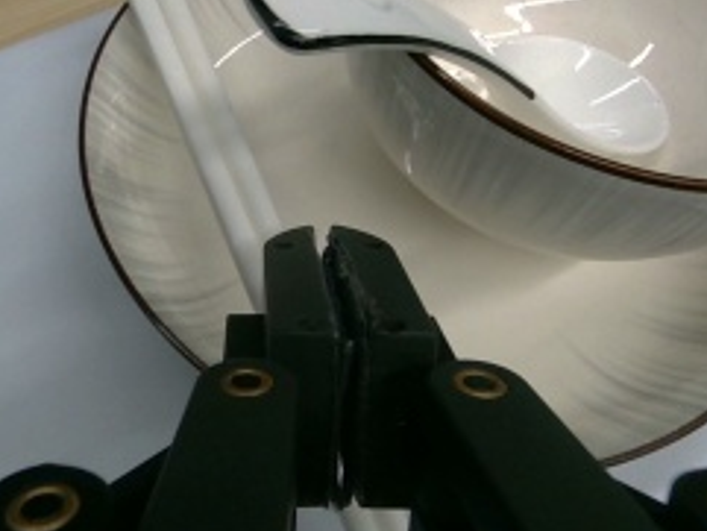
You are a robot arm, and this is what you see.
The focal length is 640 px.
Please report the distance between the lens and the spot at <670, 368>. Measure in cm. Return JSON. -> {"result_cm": 15.6}
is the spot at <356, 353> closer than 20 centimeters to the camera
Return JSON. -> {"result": true}
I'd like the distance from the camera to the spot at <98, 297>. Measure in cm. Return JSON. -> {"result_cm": 16.2}
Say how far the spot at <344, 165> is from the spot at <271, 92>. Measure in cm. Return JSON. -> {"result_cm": 3.3}
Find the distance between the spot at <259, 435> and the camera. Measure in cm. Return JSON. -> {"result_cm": 6.0}
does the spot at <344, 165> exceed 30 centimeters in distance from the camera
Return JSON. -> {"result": false}
